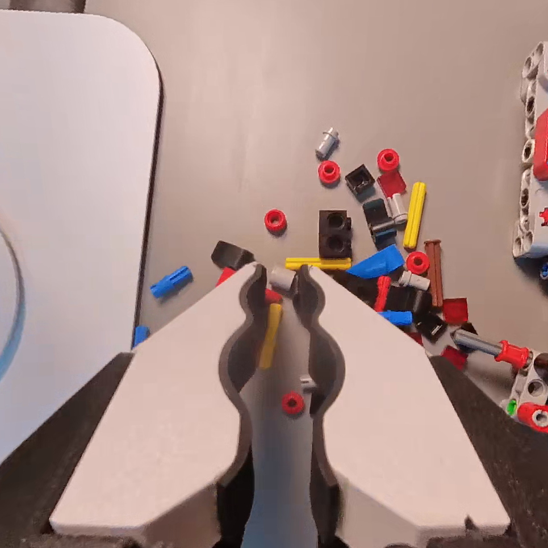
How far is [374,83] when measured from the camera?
0.18m

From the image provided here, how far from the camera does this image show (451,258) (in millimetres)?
165

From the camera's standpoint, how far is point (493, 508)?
6.3cm

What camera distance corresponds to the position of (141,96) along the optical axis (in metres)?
0.18

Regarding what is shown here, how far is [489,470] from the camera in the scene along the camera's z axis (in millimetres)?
69

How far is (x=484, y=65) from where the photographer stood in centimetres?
17.3

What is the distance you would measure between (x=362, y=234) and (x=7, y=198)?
134 mm

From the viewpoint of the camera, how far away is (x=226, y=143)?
0.18m

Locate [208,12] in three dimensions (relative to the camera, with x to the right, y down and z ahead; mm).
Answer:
(-25, -99, 185)

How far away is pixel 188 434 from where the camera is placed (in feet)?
0.25

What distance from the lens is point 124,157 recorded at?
0.579ft

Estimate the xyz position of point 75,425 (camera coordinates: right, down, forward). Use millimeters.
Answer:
(-34, 26, 78)

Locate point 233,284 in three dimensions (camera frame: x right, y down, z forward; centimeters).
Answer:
(-1.0, 0.3, 12.1)

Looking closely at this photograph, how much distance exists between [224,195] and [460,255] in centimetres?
8.9
